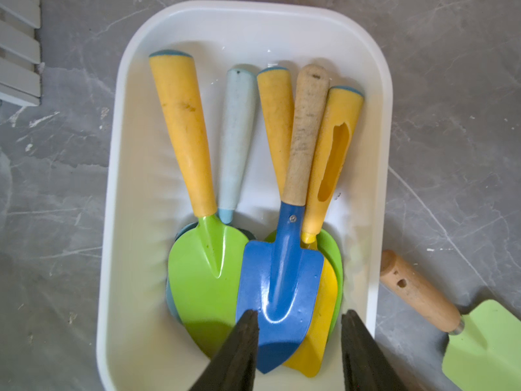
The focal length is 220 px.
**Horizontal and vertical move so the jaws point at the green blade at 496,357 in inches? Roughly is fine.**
Slide 7 inches to the right and 5 inches down.

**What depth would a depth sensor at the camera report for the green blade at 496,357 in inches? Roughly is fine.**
It's roughly 8 inches from the lens.

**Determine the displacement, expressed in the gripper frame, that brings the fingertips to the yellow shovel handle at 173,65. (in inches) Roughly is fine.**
It's 3 inches to the left, 4 inches up and 3 inches forward.

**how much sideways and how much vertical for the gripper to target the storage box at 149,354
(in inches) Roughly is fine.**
It needs 4 inches to the left and 3 inches down.

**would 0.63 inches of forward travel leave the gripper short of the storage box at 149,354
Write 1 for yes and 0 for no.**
1

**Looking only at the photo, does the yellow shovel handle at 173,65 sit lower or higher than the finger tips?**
The yellow shovel handle at 173,65 is higher in the photo.

